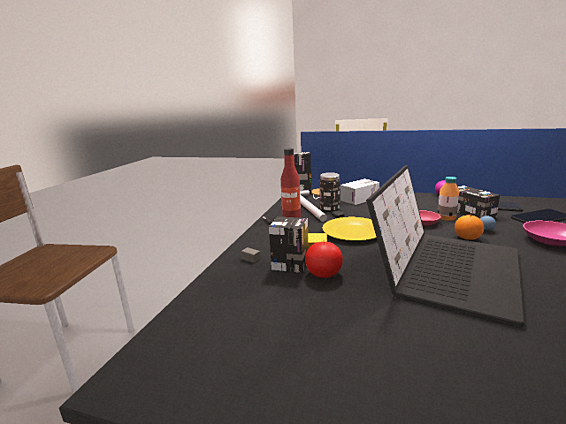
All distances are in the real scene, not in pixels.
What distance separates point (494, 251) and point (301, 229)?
18.78 inches

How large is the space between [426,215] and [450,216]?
68mm

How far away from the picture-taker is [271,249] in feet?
2.628

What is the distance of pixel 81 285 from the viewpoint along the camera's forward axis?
2187mm

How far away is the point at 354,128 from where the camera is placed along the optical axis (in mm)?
2844

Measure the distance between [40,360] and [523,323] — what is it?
1.868 metres

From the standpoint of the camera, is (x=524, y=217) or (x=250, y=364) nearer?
(x=250, y=364)

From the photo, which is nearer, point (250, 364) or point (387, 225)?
point (250, 364)

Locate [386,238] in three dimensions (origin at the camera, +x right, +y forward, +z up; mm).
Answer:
(208, 692, -54)

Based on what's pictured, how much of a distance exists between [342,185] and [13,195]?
1.419 m

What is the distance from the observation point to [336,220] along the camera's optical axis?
3.512 feet

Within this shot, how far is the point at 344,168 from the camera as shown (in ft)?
5.332

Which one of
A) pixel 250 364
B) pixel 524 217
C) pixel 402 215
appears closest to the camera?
pixel 250 364

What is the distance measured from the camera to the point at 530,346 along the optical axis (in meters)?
0.547

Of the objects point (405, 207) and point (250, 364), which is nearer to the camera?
point (250, 364)

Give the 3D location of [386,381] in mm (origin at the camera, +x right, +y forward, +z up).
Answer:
(148, 497, -244)

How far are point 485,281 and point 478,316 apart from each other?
121 millimetres

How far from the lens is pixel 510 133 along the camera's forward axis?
1.375 metres

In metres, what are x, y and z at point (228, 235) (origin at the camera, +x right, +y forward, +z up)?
(-0.448, 2.843, -0.193)

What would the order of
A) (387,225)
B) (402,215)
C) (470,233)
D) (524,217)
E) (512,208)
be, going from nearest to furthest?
(387,225)
(402,215)
(470,233)
(524,217)
(512,208)

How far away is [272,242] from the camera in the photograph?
31.26 inches

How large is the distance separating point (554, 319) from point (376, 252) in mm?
375

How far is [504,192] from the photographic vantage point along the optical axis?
4.761 ft
